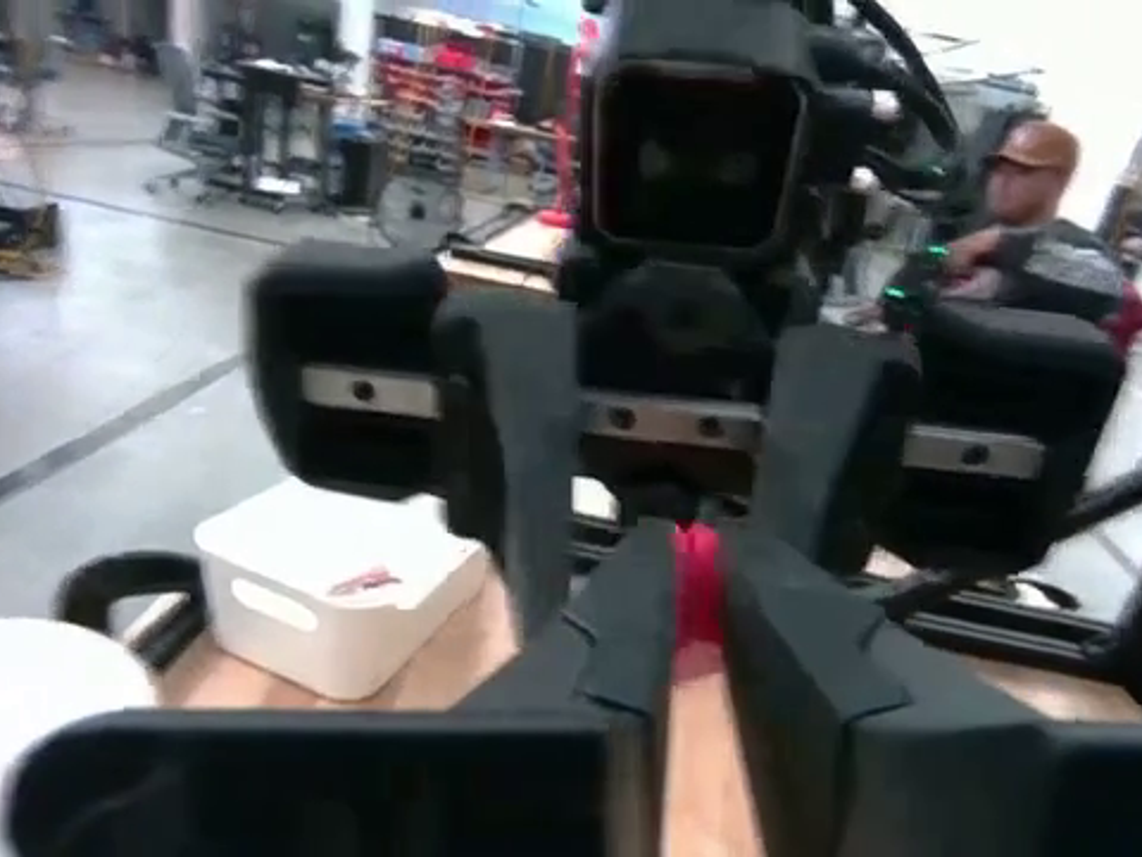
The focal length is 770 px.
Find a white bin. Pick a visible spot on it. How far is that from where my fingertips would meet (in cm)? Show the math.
Where the fingertips would meet: pixel (694, 570), depth ≈ 11.0 cm
White bin: pixel (341, 574), depth ≈ 59.1 cm
Ahead = object depth - fingertip depth = 59.1 - 11.0 = 48.1 cm
Right of the fingertips ≈ -22.7 cm
Down from the fingertips ≈ 8.8 cm
Total distance = √(ahead² + right² + down²) = √(48.1² + (-22.7)² + 8.8²) = 53.9 cm
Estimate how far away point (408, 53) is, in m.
5.124
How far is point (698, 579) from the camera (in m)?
0.101
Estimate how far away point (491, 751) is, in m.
0.035
